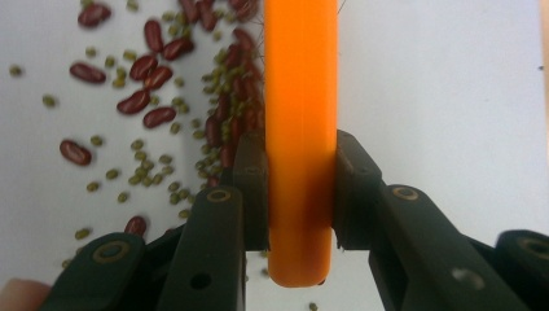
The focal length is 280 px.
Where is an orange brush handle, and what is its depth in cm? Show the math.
Pixel: (299, 20)
Edges: (266, 143), (336, 143)
Span in pixels = 336 - 266 = 70 px
Real span ≈ 1.8 cm
Depth = focal length × real span / span in pixels = 280 × 1.8 / 70 = 7.2 cm
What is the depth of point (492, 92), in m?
0.227
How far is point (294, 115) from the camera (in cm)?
7.2
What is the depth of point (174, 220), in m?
0.139
